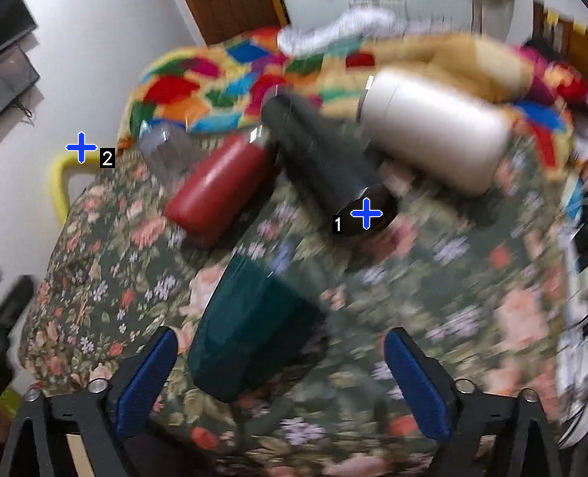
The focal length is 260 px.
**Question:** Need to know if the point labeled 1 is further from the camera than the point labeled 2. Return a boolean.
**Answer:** False

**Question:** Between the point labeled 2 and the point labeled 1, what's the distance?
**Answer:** Around 1555mm.

